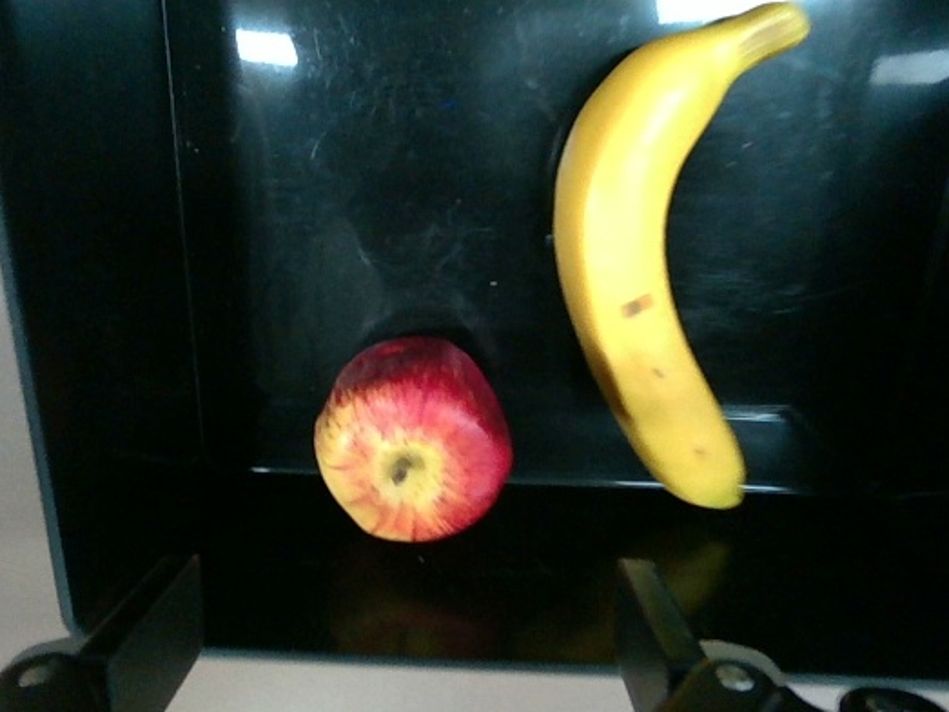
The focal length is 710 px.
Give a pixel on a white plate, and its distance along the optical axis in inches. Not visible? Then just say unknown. unknown
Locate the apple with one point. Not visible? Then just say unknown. 410,464
